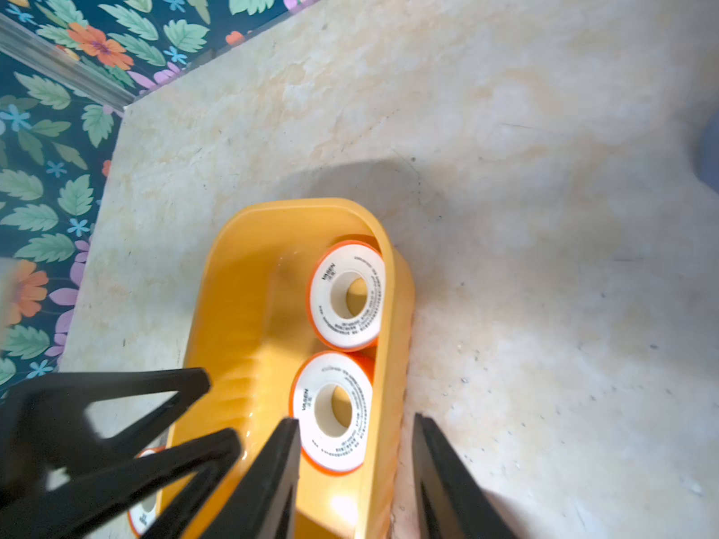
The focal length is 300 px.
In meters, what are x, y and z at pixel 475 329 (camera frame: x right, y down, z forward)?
(0.071, 0.034, 0.192)

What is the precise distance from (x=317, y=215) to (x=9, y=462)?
16.4 cm

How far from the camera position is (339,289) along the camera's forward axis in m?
0.216

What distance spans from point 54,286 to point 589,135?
2.582ft

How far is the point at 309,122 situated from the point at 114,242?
15.92 inches

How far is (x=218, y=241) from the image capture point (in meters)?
0.217

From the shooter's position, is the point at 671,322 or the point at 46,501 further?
the point at 671,322

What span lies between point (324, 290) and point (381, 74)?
0.603 ft

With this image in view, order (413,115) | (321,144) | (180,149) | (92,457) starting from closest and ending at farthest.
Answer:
(92,457)
(413,115)
(321,144)
(180,149)

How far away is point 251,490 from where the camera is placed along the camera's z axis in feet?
0.209

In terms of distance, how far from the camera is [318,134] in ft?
0.931

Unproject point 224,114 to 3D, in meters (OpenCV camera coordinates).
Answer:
(-0.174, -0.185, 0.373)

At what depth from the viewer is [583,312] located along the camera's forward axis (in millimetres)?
168

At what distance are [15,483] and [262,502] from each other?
11.0cm

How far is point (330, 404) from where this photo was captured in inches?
8.41

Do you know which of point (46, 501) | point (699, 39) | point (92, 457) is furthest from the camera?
point (699, 39)

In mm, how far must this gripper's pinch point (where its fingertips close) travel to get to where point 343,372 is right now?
101

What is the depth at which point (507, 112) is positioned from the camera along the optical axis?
204 mm

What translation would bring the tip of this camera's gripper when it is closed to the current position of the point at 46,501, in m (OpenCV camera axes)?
(-0.102, 0.025, 0.002)

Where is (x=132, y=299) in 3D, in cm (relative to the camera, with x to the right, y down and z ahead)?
(-31.9, 3.9, 40.5)

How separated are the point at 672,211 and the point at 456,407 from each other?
0.479 ft

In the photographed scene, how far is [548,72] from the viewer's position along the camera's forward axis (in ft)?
0.645

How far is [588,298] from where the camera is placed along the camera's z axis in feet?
0.553

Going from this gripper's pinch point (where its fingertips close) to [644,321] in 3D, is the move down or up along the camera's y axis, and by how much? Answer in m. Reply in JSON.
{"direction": "up", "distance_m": 0.025}

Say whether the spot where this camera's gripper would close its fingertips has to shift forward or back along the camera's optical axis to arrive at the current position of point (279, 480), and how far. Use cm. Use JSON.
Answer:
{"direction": "back", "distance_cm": 2.6}

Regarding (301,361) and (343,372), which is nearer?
(343,372)

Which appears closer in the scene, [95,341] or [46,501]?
[46,501]
